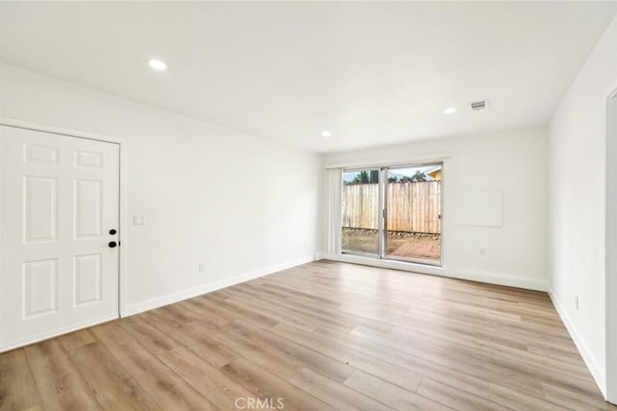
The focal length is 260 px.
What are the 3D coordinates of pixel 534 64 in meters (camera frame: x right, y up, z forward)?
(1.97, 1.23, 2.24)

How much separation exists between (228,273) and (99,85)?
2.95 meters

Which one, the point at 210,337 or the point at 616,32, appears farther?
the point at 210,337

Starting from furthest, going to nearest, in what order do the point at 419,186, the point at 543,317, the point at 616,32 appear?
the point at 419,186
the point at 543,317
the point at 616,32

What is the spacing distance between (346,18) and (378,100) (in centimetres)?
144

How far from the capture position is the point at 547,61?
219cm

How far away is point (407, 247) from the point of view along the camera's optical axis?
5608 mm

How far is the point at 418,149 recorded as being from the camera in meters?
5.02

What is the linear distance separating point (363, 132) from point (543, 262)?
3465 mm

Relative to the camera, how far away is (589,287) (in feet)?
6.95

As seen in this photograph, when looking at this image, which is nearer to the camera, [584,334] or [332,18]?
[332,18]

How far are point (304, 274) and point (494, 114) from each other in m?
3.93

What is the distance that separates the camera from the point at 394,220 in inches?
220

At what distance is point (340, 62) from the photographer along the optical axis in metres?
2.22

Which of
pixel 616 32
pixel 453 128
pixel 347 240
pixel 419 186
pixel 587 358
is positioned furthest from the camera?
pixel 347 240

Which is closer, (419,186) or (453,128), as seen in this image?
(453,128)

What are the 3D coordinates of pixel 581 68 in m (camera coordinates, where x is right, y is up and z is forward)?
(2.43, 1.22, 2.28)

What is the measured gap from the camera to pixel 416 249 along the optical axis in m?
5.52

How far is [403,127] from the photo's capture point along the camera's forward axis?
405 cm

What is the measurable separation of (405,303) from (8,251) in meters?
4.30

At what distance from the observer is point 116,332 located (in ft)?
8.77

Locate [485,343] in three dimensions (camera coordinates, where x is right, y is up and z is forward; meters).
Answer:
(1.69, -1.32, 2.45)

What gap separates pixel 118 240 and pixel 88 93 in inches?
65.3
